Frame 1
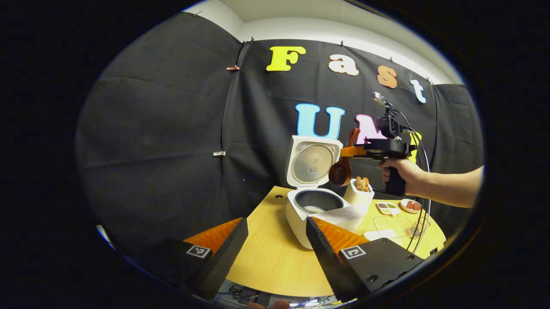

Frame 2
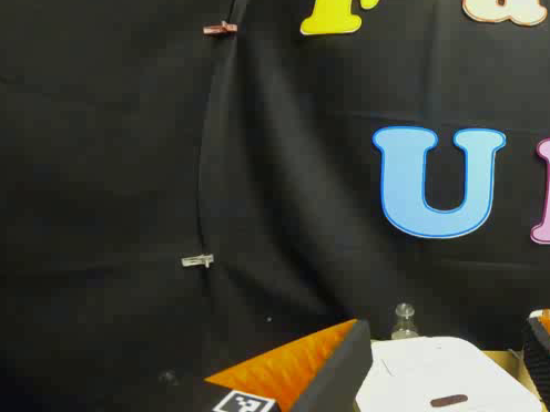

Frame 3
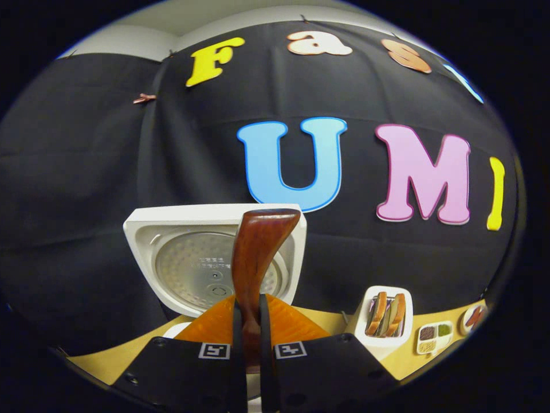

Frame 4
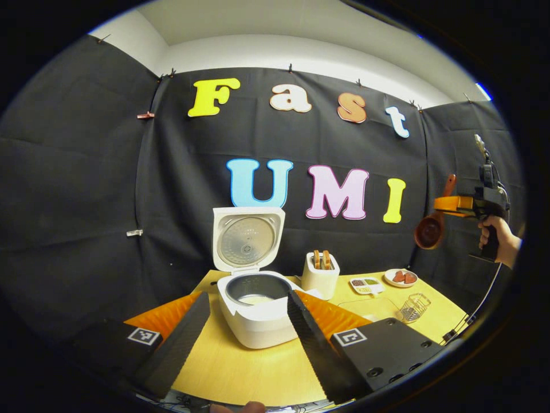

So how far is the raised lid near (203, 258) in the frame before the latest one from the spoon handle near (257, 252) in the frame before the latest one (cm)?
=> 15.9 cm
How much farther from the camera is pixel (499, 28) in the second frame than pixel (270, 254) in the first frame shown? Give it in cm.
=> 32.2 cm
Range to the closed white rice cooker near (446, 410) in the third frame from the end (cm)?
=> 39.1 cm
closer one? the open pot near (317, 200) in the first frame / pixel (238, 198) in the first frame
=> the open pot near (317, 200) in the first frame
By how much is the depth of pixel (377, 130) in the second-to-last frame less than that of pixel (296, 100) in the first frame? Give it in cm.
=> 41.2 cm
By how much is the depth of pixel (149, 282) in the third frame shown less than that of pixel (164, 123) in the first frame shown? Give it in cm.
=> 26.1 cm
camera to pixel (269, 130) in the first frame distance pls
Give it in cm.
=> 90.0 cm
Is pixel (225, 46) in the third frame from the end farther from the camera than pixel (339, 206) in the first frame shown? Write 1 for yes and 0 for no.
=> 1
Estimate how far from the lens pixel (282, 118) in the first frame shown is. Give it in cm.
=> 88.6 cm
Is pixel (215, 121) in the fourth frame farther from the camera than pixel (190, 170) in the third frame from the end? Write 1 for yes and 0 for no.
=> 0
